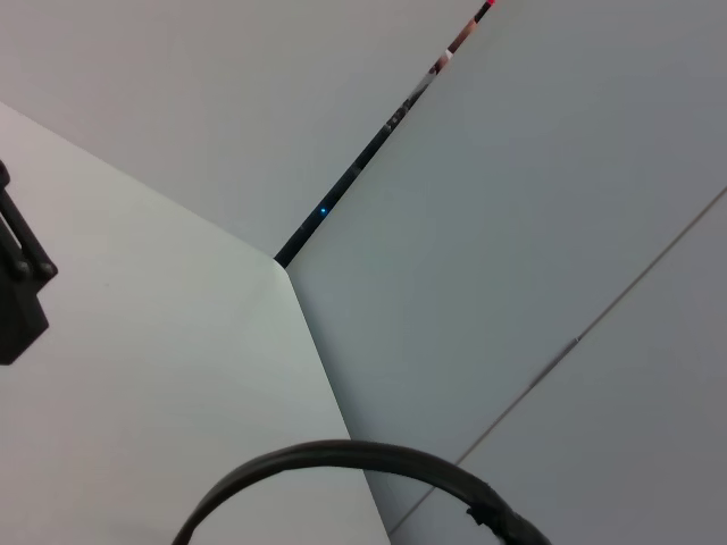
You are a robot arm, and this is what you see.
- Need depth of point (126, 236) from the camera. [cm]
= 60.6
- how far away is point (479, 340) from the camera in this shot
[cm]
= 55.6
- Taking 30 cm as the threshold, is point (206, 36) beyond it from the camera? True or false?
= true
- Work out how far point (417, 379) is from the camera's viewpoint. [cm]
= 59.3
